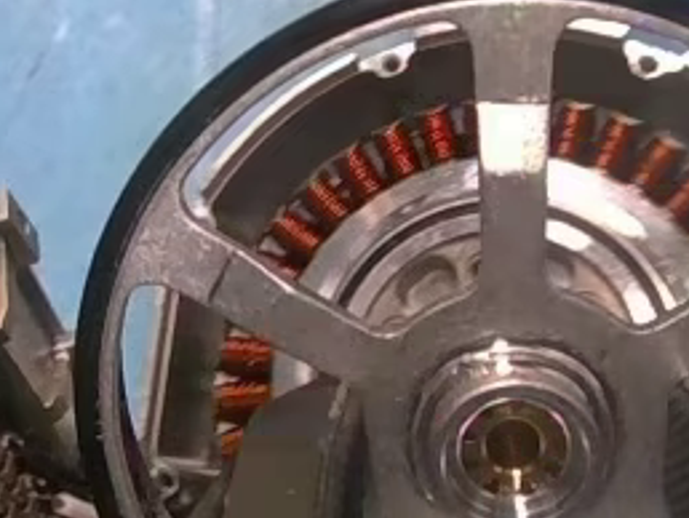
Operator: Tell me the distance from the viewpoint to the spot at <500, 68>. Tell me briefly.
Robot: The depth of the spot at <500, 68> is 9.6 centimetres.
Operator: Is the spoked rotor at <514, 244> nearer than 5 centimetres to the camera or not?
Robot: no
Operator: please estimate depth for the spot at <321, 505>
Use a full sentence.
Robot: The image puts the spot at <321, 505> at a depth of 7.3 centimetres.
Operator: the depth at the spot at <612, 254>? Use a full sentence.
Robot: The camera sees the spot at <612, 254> at a depth of 10.2 centimetres.
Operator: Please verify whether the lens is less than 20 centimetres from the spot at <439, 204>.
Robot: yes
